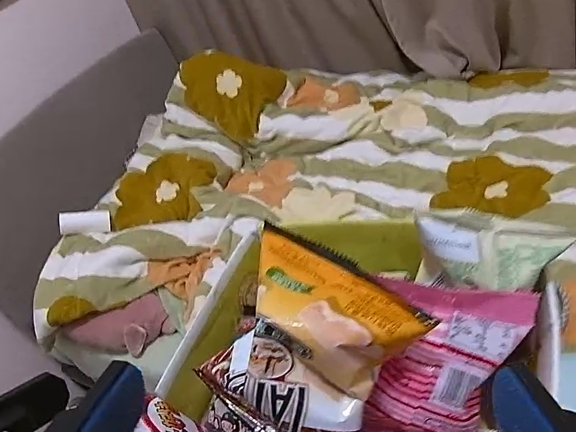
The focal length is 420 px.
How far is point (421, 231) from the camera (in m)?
0.239
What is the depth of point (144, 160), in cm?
108.3
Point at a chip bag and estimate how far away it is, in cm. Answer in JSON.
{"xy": [425, 396], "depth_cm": 21.0}
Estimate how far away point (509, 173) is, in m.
0.767
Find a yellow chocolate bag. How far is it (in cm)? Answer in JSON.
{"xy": [320, 305], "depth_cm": 20.2}
